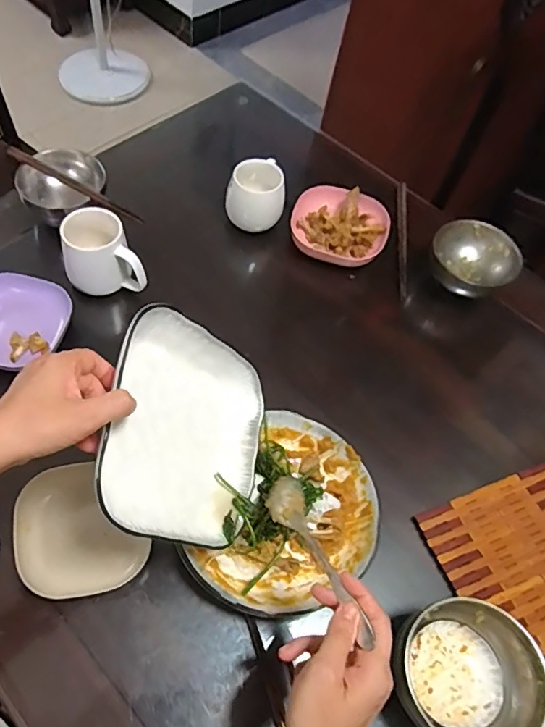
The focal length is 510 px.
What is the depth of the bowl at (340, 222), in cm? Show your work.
Opposite edges: (289, 226), (390, 226)
Real span ≈ 15.8 cm
Apparent span = 390 - 289 = 101 px
Depth = focal length · real span / apparent span = 510 · 15.8 / 101 = 79.8 cm
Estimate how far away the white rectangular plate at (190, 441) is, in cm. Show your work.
Opposite edges: (192, 320), (144, 537)
Real span ≈ 21.1 cm
Apparent span = √((192 - 144)² + (537 - 320)²) = 222 px
Depth = focal length · real span / apparent span = 510 · 21.1 / 222 = 48.5 cm
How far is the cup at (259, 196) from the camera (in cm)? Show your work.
Opposite edges: (255, 158), (255, 234)
Real span ≈ 11.6 cm
Apparent span = 234 - 158 = 76 px
Depth = focal length · real span / apparent span = 510 · 11.6 / 76 = 77.8 cm
